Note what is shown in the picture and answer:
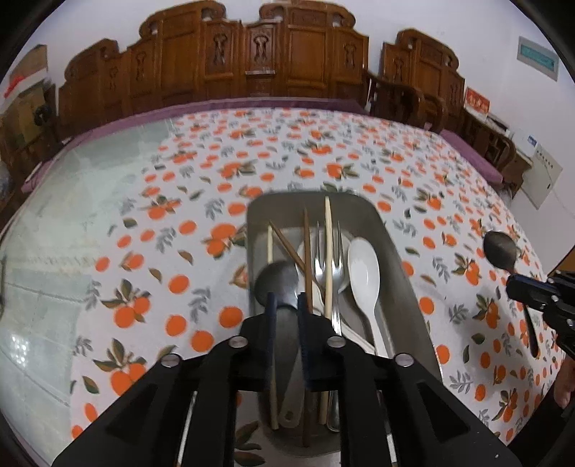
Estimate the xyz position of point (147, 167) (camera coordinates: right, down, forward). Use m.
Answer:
(-0.249, -0.138, 0.321)

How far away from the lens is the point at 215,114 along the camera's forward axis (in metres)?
0.489

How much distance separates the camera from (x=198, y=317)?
0.579ft

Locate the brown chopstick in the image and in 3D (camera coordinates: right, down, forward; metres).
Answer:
(306, 259), at (0.017, 0.013, 0.191)

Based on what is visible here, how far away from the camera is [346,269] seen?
180mm

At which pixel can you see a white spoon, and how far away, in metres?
(364, 273), 0.178 metres

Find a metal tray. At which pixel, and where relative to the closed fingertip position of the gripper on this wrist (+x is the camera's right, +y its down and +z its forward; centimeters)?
(396, 260), offset (9.1, -2.2, 3.7)

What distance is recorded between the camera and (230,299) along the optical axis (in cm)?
19.1

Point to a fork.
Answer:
[337,278]

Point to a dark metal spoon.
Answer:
(277, 280)

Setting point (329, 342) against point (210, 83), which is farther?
point (210, 83)

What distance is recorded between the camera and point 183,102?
93.3 cm

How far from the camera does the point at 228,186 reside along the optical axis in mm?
290

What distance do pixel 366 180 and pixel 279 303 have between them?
24.6 centimetres

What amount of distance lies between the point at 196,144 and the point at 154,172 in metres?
0.106

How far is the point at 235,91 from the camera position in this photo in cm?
94.5

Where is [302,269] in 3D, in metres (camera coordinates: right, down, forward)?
(0.013, 0.022, 0.188)

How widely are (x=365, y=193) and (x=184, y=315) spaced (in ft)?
0.909

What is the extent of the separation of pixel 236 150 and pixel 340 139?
21.6 centimetres

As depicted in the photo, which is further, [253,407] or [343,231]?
[343,231]

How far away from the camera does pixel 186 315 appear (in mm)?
176

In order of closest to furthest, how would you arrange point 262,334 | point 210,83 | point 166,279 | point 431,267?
point 262,334, point 166,279, point 431,267, point 210,83
